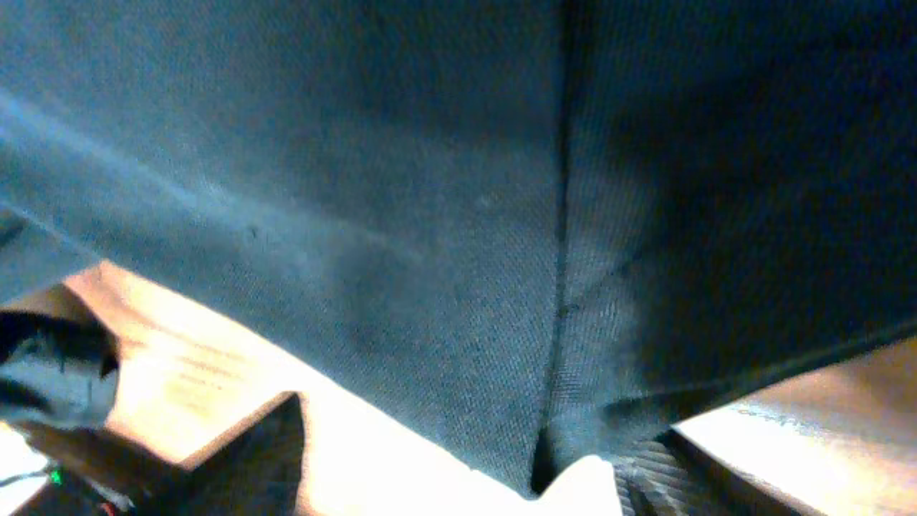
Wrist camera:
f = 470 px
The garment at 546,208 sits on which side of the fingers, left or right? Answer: right
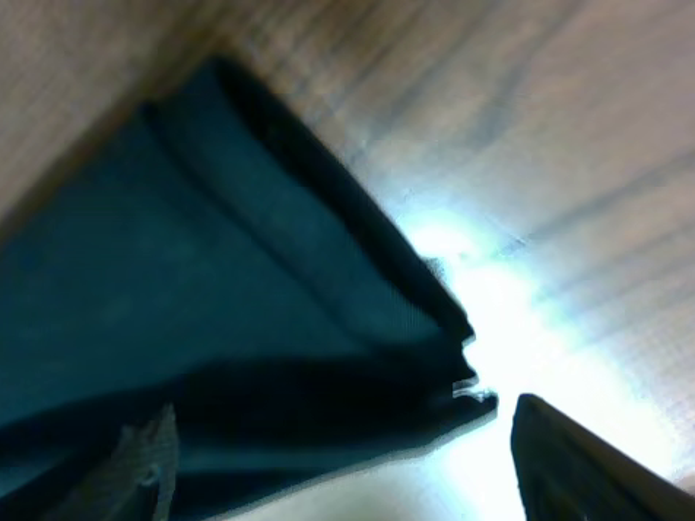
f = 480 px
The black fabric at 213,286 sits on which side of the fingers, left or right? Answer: left
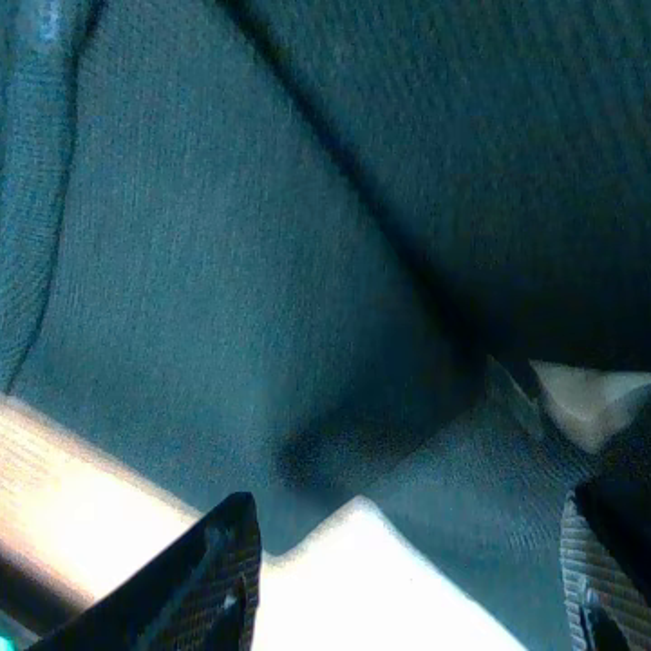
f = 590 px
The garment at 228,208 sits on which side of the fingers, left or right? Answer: left
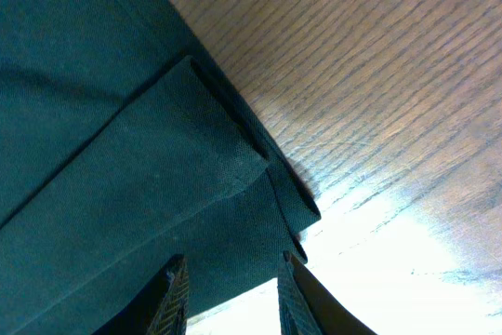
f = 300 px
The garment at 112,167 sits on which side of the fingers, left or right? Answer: left
